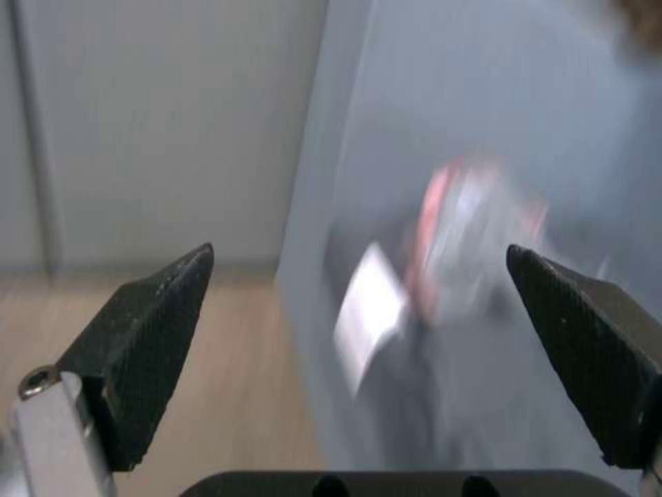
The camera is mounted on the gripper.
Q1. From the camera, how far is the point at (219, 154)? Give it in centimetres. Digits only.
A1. 62.7

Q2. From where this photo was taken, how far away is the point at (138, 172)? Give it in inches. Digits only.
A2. 23.1

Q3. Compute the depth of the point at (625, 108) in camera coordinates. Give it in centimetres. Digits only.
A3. 69.3

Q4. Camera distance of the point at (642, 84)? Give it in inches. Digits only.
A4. 26.7

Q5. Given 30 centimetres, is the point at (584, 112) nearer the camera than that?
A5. no

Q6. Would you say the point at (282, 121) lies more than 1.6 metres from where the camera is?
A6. no

